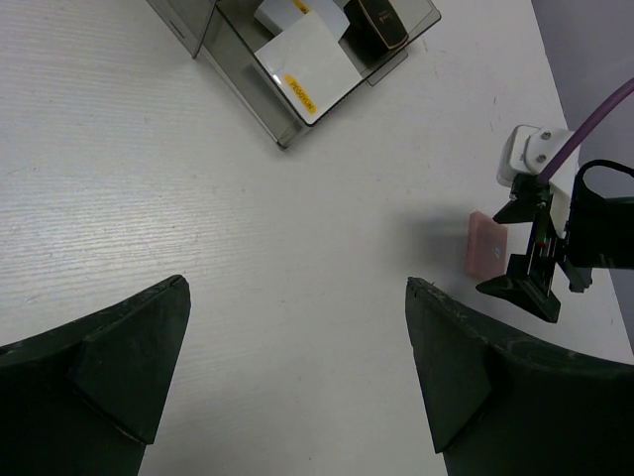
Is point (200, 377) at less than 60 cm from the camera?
yes
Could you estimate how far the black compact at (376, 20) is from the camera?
The camera is separated from the black compact at (376, 20) by 38.2 cm.
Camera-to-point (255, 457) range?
Measured from the camera, point (255, 457) is 28.2 cm away.
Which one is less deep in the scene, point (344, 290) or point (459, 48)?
In the depth comparison of point (344, 290) and point (459, 48), the closer one is point (344, 290).
